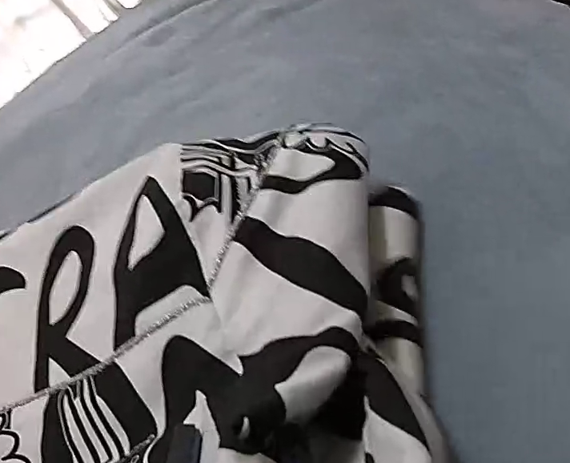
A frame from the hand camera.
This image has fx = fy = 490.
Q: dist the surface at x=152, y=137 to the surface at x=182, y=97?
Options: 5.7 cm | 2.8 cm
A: 5.7 cm
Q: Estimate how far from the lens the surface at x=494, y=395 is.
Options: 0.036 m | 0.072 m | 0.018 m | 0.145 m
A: 0.145 m
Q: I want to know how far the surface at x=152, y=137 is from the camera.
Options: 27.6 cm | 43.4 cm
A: 43.4 cm
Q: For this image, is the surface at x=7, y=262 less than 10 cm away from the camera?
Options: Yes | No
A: No
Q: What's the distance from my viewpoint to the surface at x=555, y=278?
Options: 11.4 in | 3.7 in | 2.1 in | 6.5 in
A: 6.5 in
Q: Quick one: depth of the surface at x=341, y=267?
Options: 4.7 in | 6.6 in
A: 6.6 in
